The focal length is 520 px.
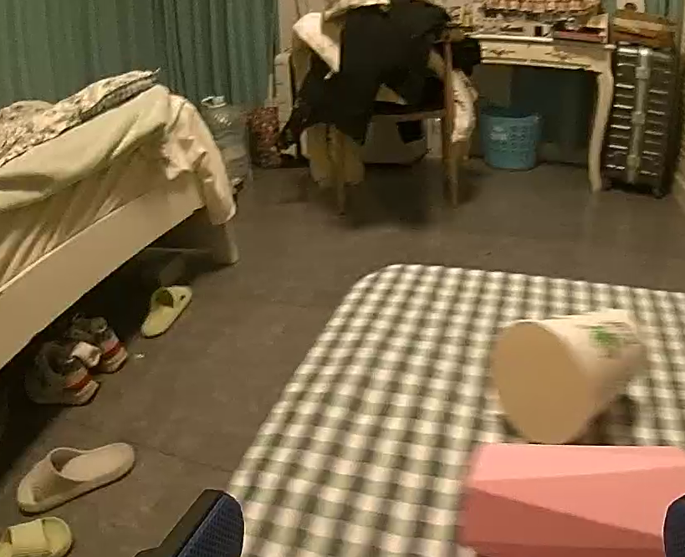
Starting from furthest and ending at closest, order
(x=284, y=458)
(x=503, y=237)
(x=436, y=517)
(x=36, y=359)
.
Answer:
1. (x=503, y=237)
2. (x=36, y=359)
3. (x=284, y=458)
4. (x=436, y=517)

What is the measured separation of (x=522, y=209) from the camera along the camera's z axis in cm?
202.6

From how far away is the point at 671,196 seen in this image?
207.9cm

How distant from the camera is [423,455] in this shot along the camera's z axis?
268 millimetres

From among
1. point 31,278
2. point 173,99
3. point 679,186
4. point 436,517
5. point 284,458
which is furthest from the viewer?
point 679,186

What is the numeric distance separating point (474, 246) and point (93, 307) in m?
1.306

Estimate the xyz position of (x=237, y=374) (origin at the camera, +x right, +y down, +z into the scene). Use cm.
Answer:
(-26.1, 22.4, 122.3)

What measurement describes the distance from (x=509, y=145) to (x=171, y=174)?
1.707 metres

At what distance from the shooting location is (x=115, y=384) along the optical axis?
1231 millimetres

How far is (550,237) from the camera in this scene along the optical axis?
1762 mm

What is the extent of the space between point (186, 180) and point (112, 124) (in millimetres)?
337

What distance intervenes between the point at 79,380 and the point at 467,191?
1.739m

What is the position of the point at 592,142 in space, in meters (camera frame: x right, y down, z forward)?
(1.116, -0.665, 2.123)

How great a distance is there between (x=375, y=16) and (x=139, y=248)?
994mm

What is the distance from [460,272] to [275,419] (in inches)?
8.92

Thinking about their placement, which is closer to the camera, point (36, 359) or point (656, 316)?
point (656, 316)

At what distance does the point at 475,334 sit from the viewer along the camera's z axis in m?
0.366

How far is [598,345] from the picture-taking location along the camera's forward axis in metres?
0.244

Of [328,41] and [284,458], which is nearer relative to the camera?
[284,458]

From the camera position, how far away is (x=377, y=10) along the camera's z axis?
4.937ft

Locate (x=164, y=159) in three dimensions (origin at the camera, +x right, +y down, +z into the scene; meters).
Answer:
(-0.512, -0.342, 1.374)

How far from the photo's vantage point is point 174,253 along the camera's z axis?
175.1 cm

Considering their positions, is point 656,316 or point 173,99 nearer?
point 656,316
